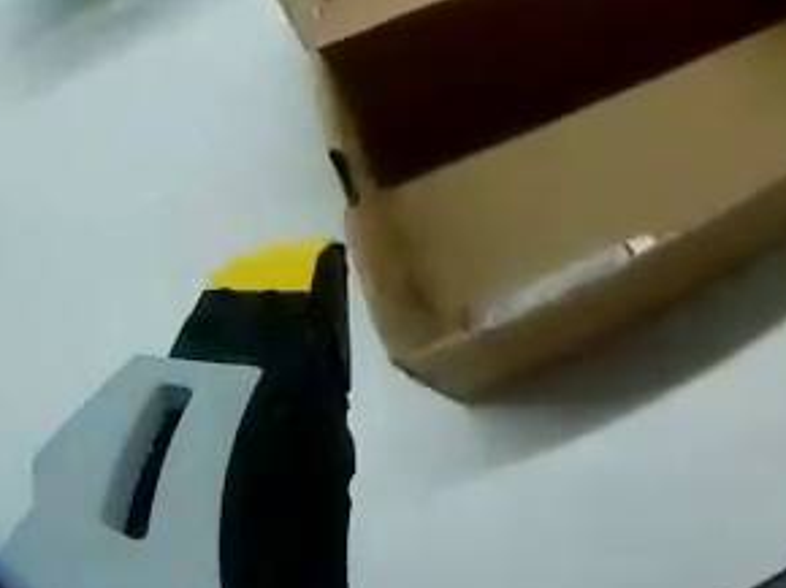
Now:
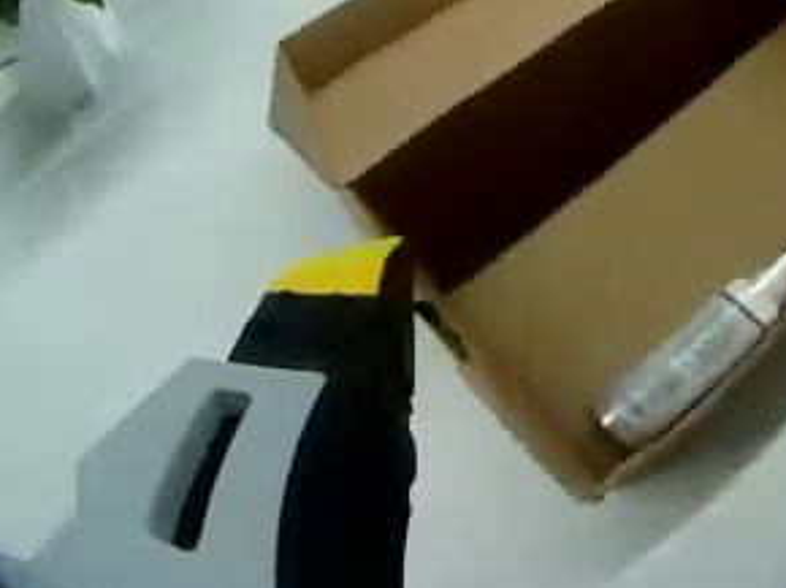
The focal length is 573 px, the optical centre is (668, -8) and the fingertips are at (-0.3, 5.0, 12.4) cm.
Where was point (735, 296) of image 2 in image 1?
[634, 248]
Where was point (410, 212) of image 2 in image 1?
[371, 95]
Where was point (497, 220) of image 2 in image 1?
[452, 131]
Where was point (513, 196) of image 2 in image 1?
[473, 112]
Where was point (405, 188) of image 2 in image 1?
[370, 69]
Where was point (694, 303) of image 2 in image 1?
[599, 245]
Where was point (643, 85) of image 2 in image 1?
[621, 43]
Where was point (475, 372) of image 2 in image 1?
[358, 238]
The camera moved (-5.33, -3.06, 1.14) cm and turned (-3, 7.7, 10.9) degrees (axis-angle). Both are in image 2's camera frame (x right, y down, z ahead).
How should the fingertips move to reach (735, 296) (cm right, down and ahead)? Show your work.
Same point in image 1: (634, 248)
Lens distortion: significant, but it mostly cancels in the depth
Without the rotation = (634, 248) rotated by (3, -7.7, -10.9) degrees = (604, 225)
Shift in x = 604 - 735 = -131 px
Pixels from centre = 604 - 668 = -64 px
Depth = (focal length * move right - pixels from centre * move ahead) / shift = (573 * (-5.33) - (-64) * 1.14) / (-131) = (-3054.09 - (-72.96)) / (-131) = -2981.13 / (-131) = 22.8 cm
Right of the camera ~ 3.0 cm
Down from the camera ~ 13.6 cm
From the fingertips = (right, down, depth) - fingertips = (3.0, 13.6, 22.8) - (-0.3, 5.0, 12.4) = (3.3, 8.6, 10.4) cm
Is that point where the fingertips would close? no
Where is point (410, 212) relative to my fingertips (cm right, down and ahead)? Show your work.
Same point in image 1: (371, 95)
Lens distortion: significant, but it mostly cancels in the depth
Without the rotation = (371, 95) rotated by (3, -7.7, -10.9) degrees = (295, 137)
Shift in x = 295 - 410 = -115 px
Pixels from centre = 295 - 668 = -373 px
Depth = (focal length * move right - pixels from centre * move ahead) / shift = (573 * (-5.33) - (-373) * 1.14) / (-115) = (-3054.09 - (-425.22)) / (-115) = -2628.87 / (-115) = 22.9 cm
Right of the camera ~ -11.9 cm
Down from the camera ~ 10.1 cm
From the fingertips = (right, down, depth) - fingertips = (-11.9, 10.1, 22.9) - (-0.3, 5.0, 12.4) = (-11.6, 5.1, 10.5) cm
Is that point where the fingertips would close? no
